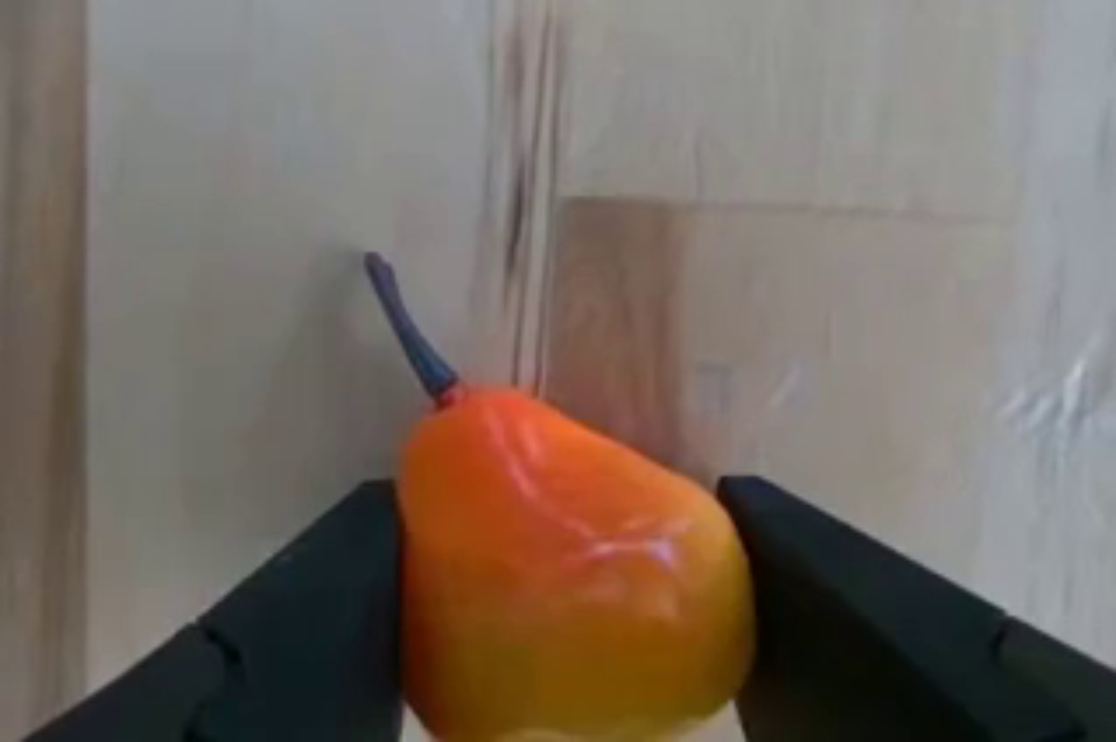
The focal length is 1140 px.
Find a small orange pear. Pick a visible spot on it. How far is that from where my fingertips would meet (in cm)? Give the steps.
Where the fingertips would meet: pixel (581, 517), depth: about 10.9 cm
Small orange pear: pixel (568, 610), depth: about 8.5 cm
Forward = object depth - fingertip depth = 8.5 - 10.9 = -2.4 cm
Right of the fingertips: about -0.3 cm
Down from the fingertips: about 0.3 cm
Straight-line distance = sqrt(forward^2 + right^2 + down^2) = sqrt((-2.4)^2 + (-0.3)^2 + 0.3^2) = 2.4 cm
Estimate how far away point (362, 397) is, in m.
0.108
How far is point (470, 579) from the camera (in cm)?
8.7
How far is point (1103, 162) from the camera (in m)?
0.105
